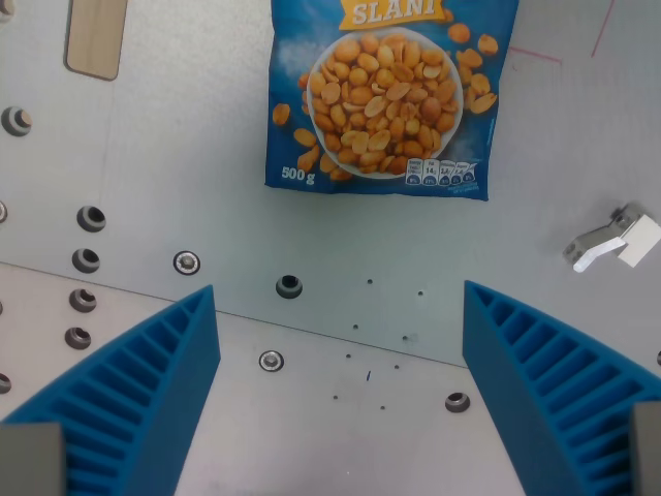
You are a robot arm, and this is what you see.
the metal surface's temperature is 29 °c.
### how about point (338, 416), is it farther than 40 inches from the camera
nope

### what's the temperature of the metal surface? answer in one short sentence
the metal surface is at 29 °c.

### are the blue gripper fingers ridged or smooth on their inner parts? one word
ridged

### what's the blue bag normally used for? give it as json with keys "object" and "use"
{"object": "blue bag", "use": "holding and storing peanuts for snacking"}

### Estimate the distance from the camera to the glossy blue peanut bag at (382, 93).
Depth: 13.8 inches.

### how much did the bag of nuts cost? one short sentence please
i can't tell its price from the photo.

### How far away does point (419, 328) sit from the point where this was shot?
That's 17.4 inches.

